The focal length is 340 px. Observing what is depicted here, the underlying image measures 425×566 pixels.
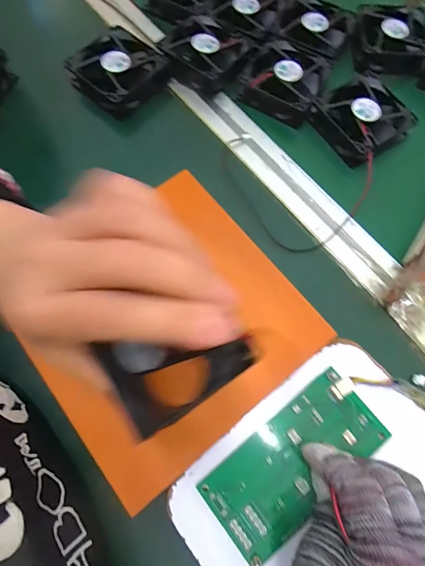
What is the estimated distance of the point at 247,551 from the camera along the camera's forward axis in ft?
0.749

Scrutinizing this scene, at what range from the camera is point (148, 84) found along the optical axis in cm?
35.0

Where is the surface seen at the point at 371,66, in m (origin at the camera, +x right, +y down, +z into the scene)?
(0.183, -0.249, 0.389)

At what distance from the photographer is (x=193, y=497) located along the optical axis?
242mm

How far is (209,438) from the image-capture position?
0.252 metres

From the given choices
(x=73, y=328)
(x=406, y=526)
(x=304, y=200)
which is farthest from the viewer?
(x=304, y=200)

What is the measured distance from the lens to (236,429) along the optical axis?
255 millimetres

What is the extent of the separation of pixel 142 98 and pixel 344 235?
255mm

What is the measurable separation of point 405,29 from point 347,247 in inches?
10.89

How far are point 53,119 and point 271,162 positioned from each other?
265 millimetres

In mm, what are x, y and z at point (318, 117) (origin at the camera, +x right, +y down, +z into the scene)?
(117, -183, 372)

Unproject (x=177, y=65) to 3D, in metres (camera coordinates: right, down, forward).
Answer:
(-0.037, -0.235, 0.365)

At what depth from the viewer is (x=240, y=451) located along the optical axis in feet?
0.821

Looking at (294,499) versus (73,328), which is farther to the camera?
(294,499)

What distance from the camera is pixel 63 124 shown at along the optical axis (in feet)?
1.333

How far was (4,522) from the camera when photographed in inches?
7.05

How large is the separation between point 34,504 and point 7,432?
0.151ft

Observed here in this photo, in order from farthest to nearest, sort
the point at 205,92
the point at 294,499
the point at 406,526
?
the point at 205,92 > the point at 294,499 > the point at 406,526

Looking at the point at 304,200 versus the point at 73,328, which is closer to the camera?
the point at 73,328

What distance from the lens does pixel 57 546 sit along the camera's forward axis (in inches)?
7.59

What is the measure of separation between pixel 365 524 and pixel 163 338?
151 millimetres

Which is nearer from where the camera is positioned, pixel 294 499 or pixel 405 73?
pixel 294 499

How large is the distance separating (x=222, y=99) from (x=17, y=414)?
0.354 meters
